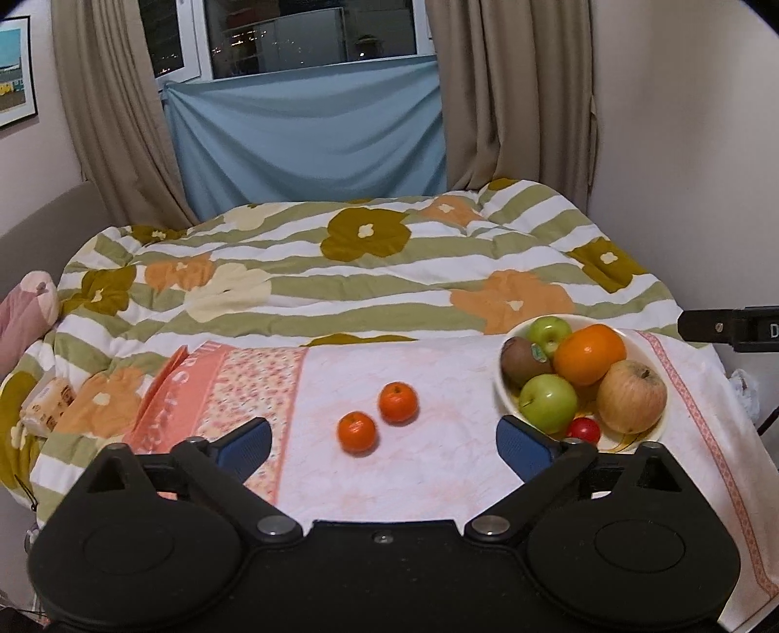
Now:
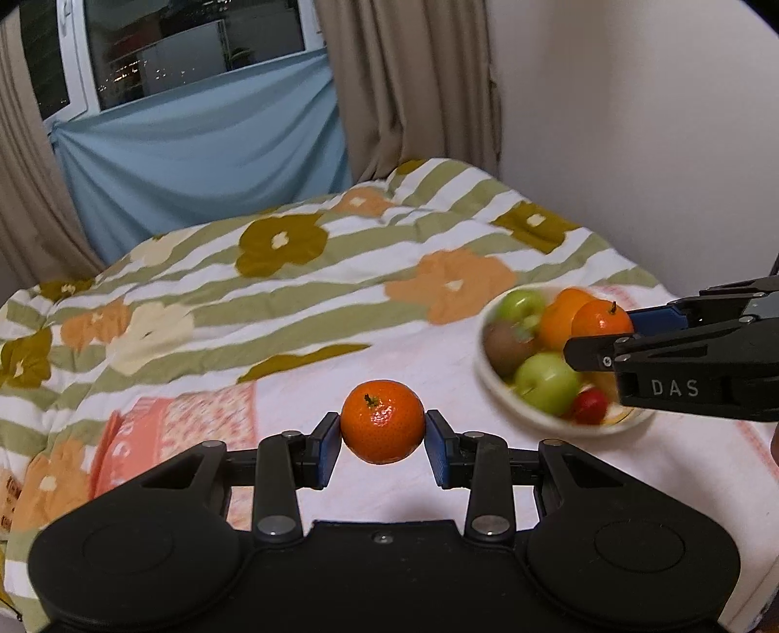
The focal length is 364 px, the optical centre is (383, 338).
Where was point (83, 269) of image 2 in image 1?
[176, 220]
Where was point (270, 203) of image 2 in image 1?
[364, 194]
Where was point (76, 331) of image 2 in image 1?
[159, 274]
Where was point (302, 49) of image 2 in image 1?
[413, 52]
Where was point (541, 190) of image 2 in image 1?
[623, 230]
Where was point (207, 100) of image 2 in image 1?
[317, 86]
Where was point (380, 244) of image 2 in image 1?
[455, 253]
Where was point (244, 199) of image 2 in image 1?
[340, 186]
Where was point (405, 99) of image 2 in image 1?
[505, 118]
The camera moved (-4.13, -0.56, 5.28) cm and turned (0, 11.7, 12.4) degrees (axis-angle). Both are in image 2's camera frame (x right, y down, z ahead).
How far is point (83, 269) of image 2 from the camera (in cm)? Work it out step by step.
In image 1: (176, 220)
Lens distortion: too large to triangulate
Estimated depth ≈ 106.2 cm
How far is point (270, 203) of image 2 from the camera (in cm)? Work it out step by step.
In image 1: (364, 194)
Lens distortion: too large to triangulate
Estimated depth ≈ 137.6 cm
